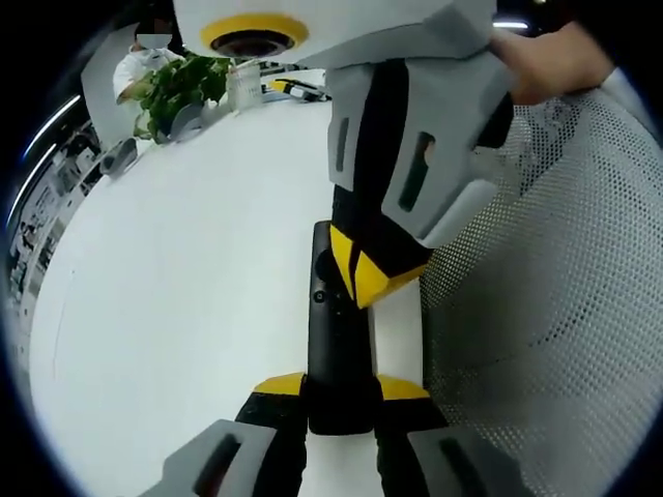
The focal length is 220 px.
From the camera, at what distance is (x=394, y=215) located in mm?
75

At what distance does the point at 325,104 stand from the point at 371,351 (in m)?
0.506

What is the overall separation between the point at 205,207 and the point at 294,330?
0.182 metres

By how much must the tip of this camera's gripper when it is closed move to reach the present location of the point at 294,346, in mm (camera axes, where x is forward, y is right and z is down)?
(8, -29, 2)

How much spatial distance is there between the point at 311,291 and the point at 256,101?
0.559 metres

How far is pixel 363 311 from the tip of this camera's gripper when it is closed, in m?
0.028

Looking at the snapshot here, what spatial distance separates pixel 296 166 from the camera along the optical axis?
243 millimetres

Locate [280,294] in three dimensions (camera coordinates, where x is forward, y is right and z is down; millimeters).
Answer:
(153, -45, 21)

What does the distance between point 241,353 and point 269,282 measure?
5.7 centimetres

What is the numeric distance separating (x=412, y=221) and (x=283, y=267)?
0.121 m

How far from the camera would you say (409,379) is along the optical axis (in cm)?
11.9

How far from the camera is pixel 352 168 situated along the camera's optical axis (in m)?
0.088

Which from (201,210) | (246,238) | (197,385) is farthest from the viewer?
(201,210)

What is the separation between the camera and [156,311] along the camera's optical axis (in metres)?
0.141

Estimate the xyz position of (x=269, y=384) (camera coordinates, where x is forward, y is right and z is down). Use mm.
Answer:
(85, -33, 54)

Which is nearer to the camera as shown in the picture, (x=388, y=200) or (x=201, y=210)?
(x=388, y=200)

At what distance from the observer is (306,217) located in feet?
0.635

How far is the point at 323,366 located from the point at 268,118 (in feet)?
1.516

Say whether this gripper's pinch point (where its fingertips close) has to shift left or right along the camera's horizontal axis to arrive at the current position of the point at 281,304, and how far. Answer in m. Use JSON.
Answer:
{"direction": "left", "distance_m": 0.041}

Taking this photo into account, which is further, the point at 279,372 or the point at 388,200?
the point at 279,372

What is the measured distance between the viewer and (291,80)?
1.227 feet

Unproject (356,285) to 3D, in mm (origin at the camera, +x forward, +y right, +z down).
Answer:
(114, 7, 10)

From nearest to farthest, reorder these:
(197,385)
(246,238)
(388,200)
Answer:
(388,200) < (197,385) < (246,238)

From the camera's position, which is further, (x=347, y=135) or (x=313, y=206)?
(x=313, y=206)

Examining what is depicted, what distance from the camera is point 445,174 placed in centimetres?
5.0

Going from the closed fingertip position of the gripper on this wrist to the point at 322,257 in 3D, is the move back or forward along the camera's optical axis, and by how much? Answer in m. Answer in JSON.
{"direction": "forward", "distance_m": 0.024}

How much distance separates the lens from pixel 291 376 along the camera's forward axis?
97 millimetres
